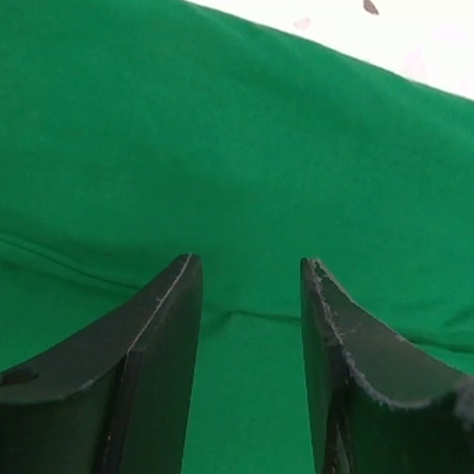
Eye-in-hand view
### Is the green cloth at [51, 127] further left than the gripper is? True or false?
True.

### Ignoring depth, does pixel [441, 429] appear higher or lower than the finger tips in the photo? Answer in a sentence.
Pixel [441, 429] is lower in the photo.

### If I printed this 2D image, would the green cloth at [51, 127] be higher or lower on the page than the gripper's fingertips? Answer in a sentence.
In the 2D image, the green cloth at [51, 127] appears higher than the gripper's fingertips.

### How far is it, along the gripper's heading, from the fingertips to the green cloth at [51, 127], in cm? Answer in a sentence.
Projected onto the approach axis, the distance from the fingertips to the green cloth at [51, 127] comes to 5.1cm.

